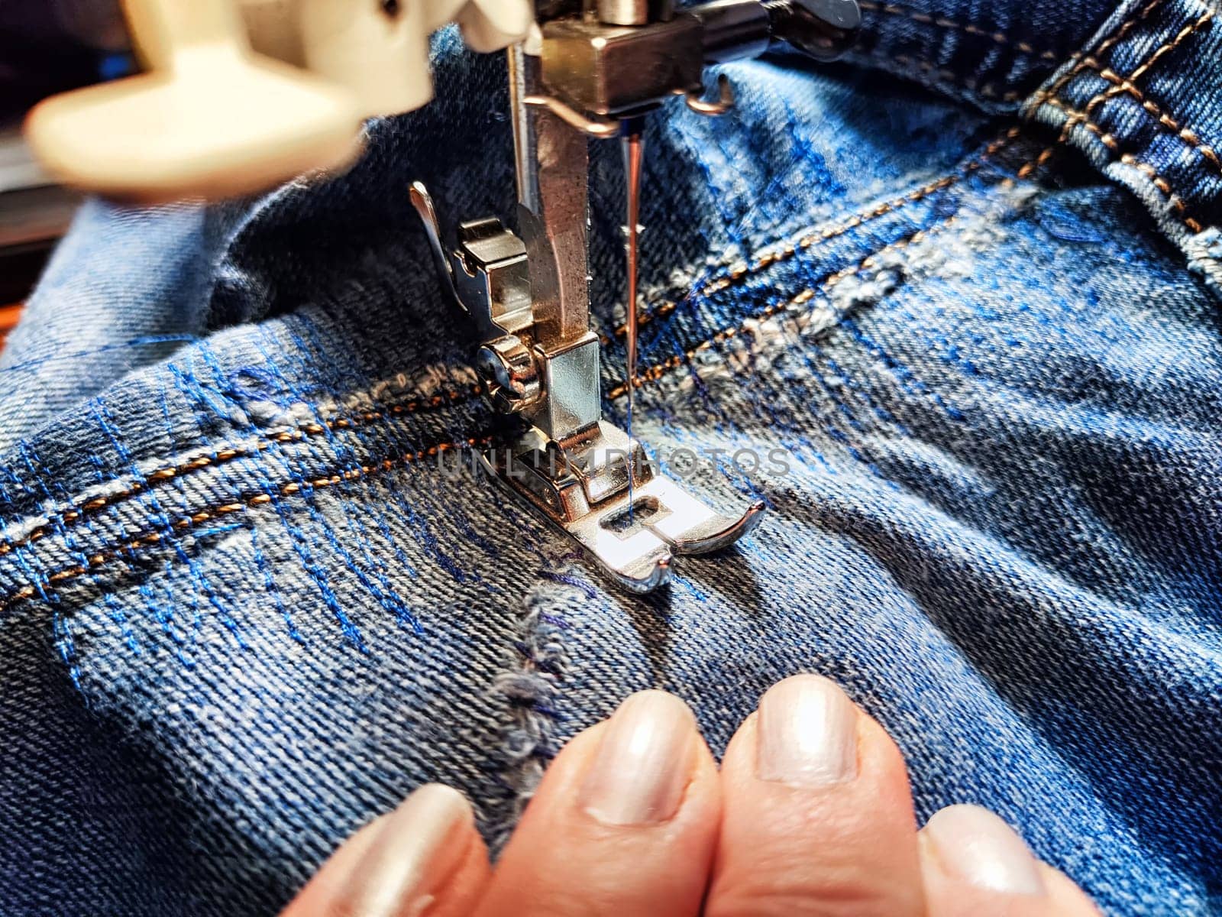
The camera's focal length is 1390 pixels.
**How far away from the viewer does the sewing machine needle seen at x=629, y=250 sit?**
The sewing machine needle seen at x=629, y=250 appears at a camera distance of 12 cm.

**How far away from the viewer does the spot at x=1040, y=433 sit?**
The spot at x=1040, y=433 appears at a camera distance of 13 cm.

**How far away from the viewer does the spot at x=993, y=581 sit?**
The spot at x=993, y=581 appears at a camera distance of 13 cm.

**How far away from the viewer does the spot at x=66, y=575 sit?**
The spot at x=66, y=575 appears at a camera distance of 11 cm.

